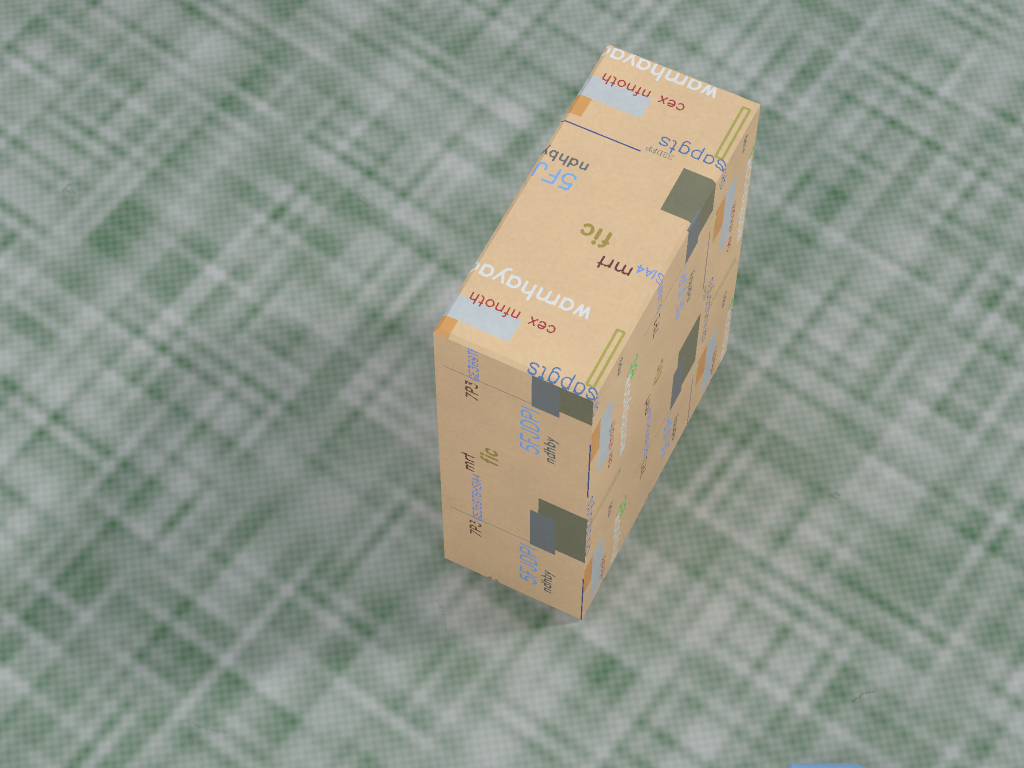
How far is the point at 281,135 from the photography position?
1.887ft

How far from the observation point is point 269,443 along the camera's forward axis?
1.756ft

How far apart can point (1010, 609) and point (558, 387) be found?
12.7 cm

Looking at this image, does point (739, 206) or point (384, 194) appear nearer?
point (739, 206)

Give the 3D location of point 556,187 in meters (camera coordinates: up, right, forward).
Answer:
(0.035, 0.008, 0.460)

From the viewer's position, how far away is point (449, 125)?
1.891 feet

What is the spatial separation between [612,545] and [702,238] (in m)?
0.074

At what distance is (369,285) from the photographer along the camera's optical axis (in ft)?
1.820

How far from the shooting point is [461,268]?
557mm

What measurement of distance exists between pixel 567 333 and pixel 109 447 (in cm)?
13.2

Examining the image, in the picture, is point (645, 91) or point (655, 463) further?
point (655, 463)

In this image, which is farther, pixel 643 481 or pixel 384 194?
pixel 384 194

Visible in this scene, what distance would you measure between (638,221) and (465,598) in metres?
0.099

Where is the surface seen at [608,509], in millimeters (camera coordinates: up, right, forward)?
(-24, 18, 492)

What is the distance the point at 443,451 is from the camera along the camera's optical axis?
48.1cm

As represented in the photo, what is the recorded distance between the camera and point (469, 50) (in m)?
0.587

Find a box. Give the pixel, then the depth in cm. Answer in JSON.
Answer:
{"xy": [591, 328], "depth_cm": 44.5}

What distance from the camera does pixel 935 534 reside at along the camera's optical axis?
0.524 metres
